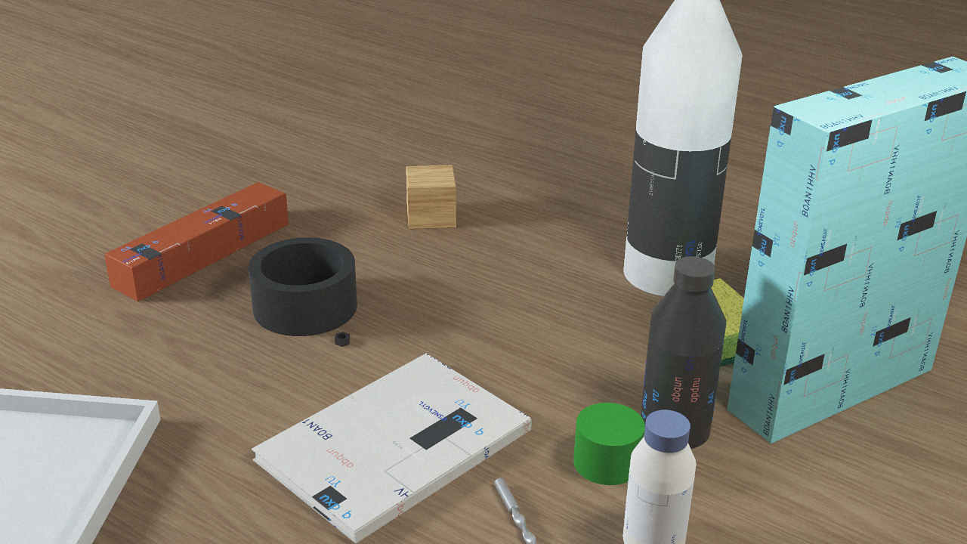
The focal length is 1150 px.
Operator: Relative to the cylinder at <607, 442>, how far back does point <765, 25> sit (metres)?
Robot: Looks like 0.915 m.
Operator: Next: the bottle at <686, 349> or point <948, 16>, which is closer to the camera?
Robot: That's the bottle at <686, 349>.
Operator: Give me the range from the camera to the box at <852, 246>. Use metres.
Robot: Approximately 0.865 m.
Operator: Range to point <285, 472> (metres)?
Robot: 0.877 m.
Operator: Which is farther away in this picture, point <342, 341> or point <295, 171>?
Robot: Looks like point <295, 171>.
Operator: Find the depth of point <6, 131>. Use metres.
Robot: It's 1.421 m away.
